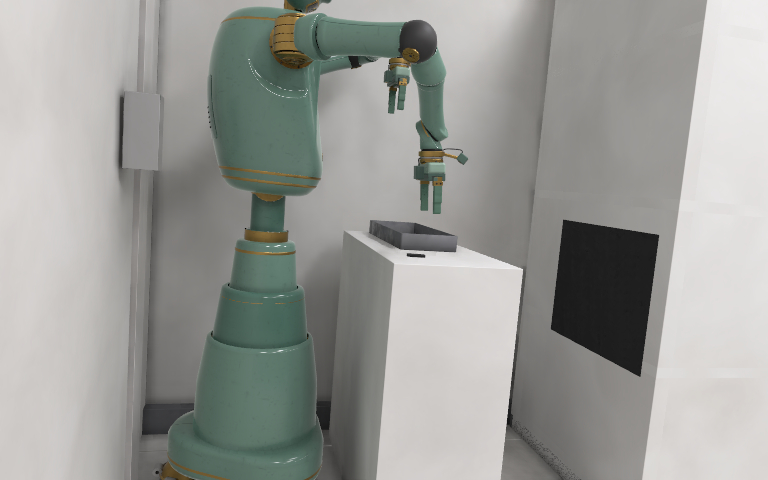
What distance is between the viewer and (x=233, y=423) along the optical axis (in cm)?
151.8

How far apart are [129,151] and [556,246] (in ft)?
5.017

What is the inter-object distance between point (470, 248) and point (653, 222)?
84.5 centimetres

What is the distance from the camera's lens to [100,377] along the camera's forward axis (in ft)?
4.161

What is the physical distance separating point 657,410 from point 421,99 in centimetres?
111.5

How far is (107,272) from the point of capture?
50.39 inches

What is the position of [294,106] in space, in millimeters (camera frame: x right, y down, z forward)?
(-228, -341, 1426)

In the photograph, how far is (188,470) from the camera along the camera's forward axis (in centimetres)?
154.6

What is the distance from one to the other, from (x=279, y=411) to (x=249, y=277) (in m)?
0.379

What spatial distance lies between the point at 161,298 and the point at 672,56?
1892mm

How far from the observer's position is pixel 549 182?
222.3 cm

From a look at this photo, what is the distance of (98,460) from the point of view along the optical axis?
129.1cm

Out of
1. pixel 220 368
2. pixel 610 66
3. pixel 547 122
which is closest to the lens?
pixel 220 368

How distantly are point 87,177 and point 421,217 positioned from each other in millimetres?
1418

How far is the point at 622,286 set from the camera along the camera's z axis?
175.9cm

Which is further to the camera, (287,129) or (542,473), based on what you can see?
(542,473)

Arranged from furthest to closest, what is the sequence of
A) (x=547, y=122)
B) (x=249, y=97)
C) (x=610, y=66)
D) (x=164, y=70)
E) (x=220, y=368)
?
(x=547, y=122), (x=164, y=70), (x=610, y=66), (x=220, y=368), (x=249, y=97)

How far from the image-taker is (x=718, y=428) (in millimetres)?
1670

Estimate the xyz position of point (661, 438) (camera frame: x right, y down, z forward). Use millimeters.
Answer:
(808, 578, 1627)

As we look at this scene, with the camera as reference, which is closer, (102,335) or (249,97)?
(102,335)

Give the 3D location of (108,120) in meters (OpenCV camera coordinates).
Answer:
(-0.600, -0.260, 1.216)

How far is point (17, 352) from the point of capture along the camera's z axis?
0.792 meters
